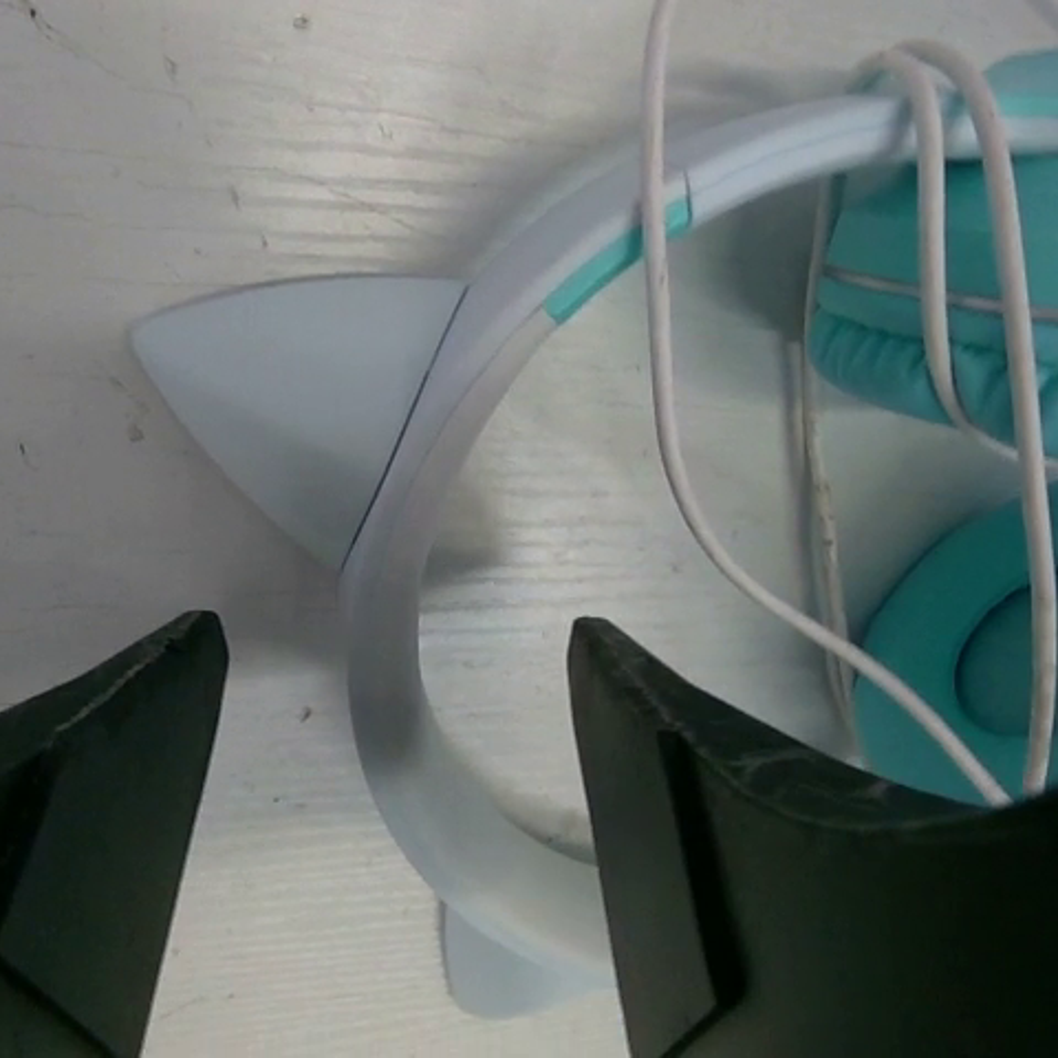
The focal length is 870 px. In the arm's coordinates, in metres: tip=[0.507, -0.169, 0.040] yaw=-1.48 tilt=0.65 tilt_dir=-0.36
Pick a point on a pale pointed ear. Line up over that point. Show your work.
Pale pointed ear: pixel (292, 380)
Spot straight below the gripper: (393, 634)
Gap right in the image ≈ -0.013 m
Gap up in the image ≈ 0.042 m
Image right, in the arm's axes = (cos(yaw), sin(yaw)) = (cos(-1.48), sin(-1.48)) = (0.091, -0.996)
Image up, in the arm's axes = (-sin(yaw), cos(yaw)) = (0.996, 0.091)
Move = gap right × image right + gap up × image up = -0.013 × (0.091, -0.996) + 0.042 × (0.996, 0.091) = (0.041, 0.017) m
Target = tip + move = (0.507, -0.169) + (0.041, 0.017) = (0.548, -0.152) m
Length of the move = √(0.041² + 0.017²) = 0.044 m
Lined up before the move (within 0.02 m)? 0.044 ≥ 0.02, so no
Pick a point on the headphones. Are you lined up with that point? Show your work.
Headphones: pixel (340, 395)
Spot straight below the gripper: (393, 634)
Gap right in the image ≈ -0.005 m
Gap up in the image ≈ 0.040 m
Image right, in the arm's axes = (cos(yaw), sin(yaw)) = (cos(-1.48), sin(-1.48)) = (0.091, -0.996)
Image up, in the arm's axes = (-sin(yaw), cos(yaw)) = (0.996, 0.091)
Move = gap right × image right + gap up × image up = -0.005 × (0.091, -0.996) + 0.040 × (0.996, 0.091) = (0.039, 0.009) m
Target = tip + move = (0.507, -0.169) + (0.039, 0.009) = (0.546, -0.160) m
Length of the move = √(0.039² + 0.009²) = 0.040 m
Lined up (within 0.02 m)? 0.040 ≥ 0.02, so no
